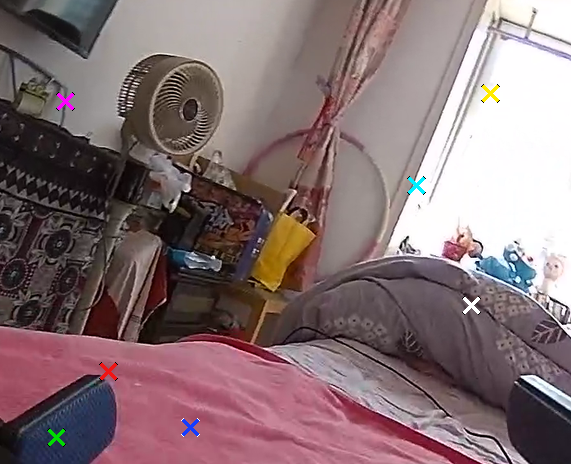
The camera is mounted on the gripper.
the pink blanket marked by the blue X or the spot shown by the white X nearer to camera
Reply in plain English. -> Looks like the pink blanket marked by the blue X.
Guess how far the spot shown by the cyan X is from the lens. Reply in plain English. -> It's about 2.80 m away.
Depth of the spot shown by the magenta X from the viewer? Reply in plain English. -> It's about 1.70 m away.
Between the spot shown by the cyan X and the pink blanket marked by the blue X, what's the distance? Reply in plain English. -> About 2.57 m.
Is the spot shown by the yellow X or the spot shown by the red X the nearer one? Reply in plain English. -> the spot shown by the red X
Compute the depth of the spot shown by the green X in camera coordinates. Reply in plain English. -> The spot shown by the green X sits about 0.11 m away.
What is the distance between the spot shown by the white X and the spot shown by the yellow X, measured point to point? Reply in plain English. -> It comes to 2.53 m.
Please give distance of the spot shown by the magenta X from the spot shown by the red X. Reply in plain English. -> Around 1.52 m, point to point.
